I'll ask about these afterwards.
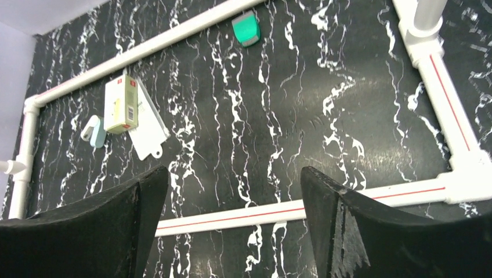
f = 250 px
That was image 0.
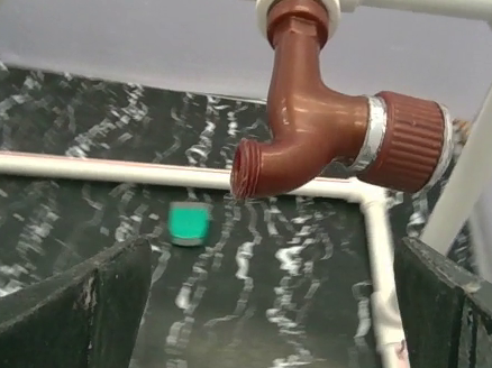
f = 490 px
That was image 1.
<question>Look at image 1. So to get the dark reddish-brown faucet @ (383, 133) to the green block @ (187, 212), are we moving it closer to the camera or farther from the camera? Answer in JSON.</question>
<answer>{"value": "farther"}</answer>
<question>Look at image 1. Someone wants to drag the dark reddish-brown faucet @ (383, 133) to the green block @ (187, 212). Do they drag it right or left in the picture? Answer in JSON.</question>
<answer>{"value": "left"}</answer>
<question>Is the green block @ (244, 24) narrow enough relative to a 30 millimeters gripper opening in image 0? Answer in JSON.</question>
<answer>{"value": false}</answer>
